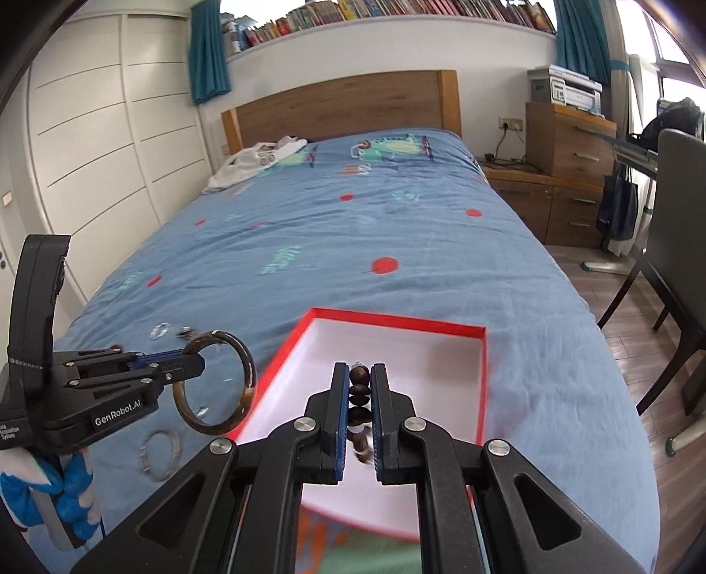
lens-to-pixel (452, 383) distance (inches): 10
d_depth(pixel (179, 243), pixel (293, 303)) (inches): 12
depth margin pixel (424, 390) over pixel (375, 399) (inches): 6
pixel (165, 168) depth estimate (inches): 50
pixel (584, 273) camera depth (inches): 43
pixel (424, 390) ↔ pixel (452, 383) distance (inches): 1
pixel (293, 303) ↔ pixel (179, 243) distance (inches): 23
